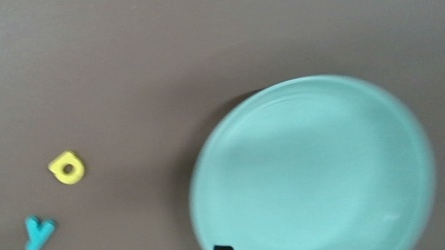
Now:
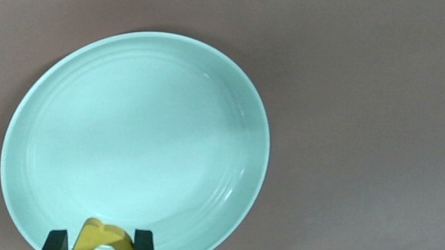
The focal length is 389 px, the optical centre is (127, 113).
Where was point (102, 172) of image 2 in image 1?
[268, 196]
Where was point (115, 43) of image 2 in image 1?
[301, 85]
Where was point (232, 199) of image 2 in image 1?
[384, 239]
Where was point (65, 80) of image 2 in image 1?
[255, 111]
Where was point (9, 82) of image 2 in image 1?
[205, 109]
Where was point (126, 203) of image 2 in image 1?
[284, 229]
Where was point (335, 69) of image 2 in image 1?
out of view
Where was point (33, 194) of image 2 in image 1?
[211, 206]
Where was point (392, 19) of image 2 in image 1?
out of view
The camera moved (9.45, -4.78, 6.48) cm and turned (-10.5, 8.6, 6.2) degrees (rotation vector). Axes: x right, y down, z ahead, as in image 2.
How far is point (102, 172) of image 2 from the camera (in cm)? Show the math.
Match in image 1: (268, 196)
Lens distortion: small
Without the rotation = (268, 196) rotated by (10.5, -8.6, -6.2) degrees = (207, 110)
Disparity in x = 207 − 102 = 105 px
Pixels from centre = 207 − 127 = 80 px
Depth = (focal length × move right − pixels from centre × move ahead) ÷ disparity = (389 × 9.45 − 80 × 6.48) ÷ 105 = (3676.05 − 518.4) ÷ 105 = 3157.65 ÷ 105 = 30.1 cm
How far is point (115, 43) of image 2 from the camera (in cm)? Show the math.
Match in image 1: (301, 85)
Lens distortion: small
Without the rotation = (301, 85) rotated by (10.5, -8.6, -6.2) degrees = (232, 0)
Disparity in x = 232 − 115 = 117 px
Pixels from centre = 232 − 127 = 105 px
Depth = (focal length × move right − pixels from centre × move ahead) ÷ disparity = (389 × 9.45 − 105 × 6.48) ÷ 117 = (3676.05 − 680.4) ÷ 117 = 2995.65 ÷ 117 = 25.6 cm
